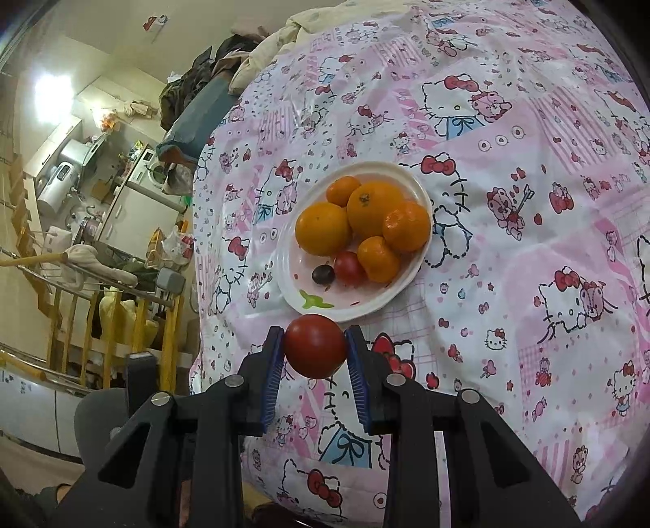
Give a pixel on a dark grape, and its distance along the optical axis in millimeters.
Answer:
(323, 274), 281 millimeters

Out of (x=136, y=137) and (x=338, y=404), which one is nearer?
(x=338, y=404)

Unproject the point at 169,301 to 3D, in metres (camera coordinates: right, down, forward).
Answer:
(-0.940, 0.203, 1.422)

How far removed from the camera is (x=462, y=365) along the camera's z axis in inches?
6.08

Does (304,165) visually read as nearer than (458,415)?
No

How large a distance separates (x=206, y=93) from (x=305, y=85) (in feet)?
1.289

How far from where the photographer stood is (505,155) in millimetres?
174

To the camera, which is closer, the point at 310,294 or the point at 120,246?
the point at 310,294

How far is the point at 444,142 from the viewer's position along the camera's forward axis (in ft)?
0.757

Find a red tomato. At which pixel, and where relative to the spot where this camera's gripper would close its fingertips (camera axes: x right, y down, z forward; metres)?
[348,267], offset (0.033, -0.040, 0.121)

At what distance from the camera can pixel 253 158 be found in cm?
49.2

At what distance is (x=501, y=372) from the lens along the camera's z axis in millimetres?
131

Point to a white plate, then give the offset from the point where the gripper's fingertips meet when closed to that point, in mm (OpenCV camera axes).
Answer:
(369, 296), offset (52, -12, 109)

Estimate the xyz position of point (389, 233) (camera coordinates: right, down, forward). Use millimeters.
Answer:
(63, -31, 204)

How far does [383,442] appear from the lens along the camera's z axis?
168 mm

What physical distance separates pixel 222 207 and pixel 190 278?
154.4 centimetres

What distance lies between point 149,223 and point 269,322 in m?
2.556

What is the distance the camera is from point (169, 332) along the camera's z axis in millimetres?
1375

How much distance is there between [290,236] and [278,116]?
34.5 centimetres

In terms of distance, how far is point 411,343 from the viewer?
0.649ft
